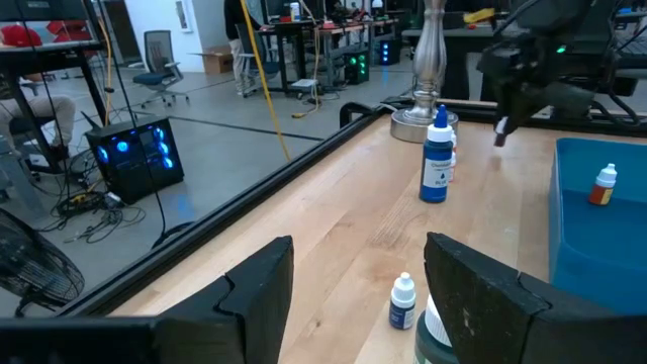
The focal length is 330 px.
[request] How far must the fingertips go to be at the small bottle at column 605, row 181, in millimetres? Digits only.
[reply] 404
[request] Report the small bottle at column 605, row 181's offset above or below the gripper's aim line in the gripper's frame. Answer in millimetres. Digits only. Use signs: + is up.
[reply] -67
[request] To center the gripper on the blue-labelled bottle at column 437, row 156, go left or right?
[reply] right
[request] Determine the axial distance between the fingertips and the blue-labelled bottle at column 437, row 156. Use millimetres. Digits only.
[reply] 278
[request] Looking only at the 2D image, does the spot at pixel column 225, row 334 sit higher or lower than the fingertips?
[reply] lower
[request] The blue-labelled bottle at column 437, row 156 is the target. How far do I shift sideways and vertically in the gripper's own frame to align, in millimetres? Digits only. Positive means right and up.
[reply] [120, -44]
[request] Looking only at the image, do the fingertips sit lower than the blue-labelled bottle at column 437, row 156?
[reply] yes
